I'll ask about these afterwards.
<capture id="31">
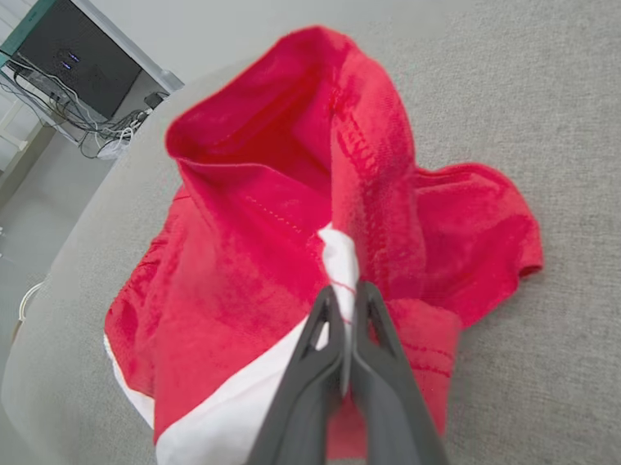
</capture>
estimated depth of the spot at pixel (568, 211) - 16 centimeters
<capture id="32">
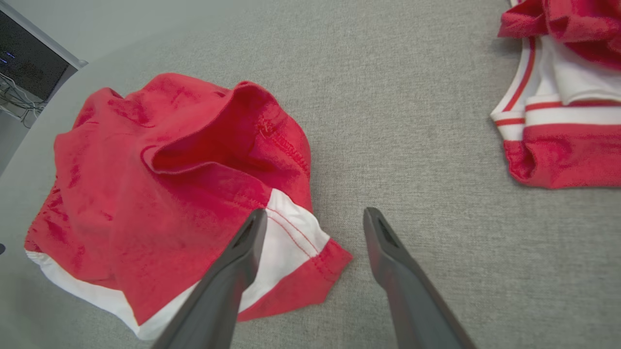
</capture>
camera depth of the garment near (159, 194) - 11 centimeters
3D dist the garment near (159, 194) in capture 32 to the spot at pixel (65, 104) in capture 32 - 53 centimeters
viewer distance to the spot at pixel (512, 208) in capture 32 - 12 centimeters
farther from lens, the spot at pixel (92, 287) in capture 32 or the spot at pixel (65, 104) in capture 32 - The spot at pixel (65, 104) in capture 32
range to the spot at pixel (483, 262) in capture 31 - 16 centimeters
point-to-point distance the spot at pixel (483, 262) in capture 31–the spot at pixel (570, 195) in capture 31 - 5 centimeters
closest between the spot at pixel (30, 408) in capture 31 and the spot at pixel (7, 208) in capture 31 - The spot at pixel (30, 408) in capture 31
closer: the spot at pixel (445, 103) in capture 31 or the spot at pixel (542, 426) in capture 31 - The spot at pixel (542, 426) in capture 31
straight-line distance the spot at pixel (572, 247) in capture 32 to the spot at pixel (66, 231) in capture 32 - 33 centimeters
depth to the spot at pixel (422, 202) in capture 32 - 13 centimeters
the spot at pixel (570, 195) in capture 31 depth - 17 centimeters
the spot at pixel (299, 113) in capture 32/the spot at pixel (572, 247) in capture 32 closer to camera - The spot at pixel (572, 247) in capture 32
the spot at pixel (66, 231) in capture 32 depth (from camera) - 19 centimeters
